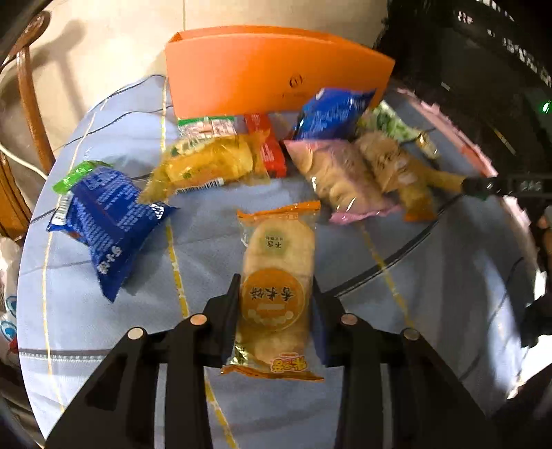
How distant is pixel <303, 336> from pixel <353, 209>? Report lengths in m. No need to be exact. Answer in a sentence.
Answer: A straight line from pixel <353, 209> to pixel <303, 336> would be 0.10 m long.
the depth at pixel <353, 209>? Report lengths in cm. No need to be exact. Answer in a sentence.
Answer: Pixel <353, 209> lies at roughly 16 cm from the camera.
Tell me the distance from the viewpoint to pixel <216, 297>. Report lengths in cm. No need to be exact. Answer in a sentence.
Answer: Pixel <216, 297> lies at roughly 9 cm from the camera.
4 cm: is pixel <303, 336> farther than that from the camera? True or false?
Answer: True
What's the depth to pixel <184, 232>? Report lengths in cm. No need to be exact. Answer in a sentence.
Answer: In camera coordinates, pixel <184, 232> has a depth of 15 cm.
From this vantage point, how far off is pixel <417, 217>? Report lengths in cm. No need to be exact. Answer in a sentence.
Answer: Measured from the camera, pixel <417, 217> is 18 cm away.
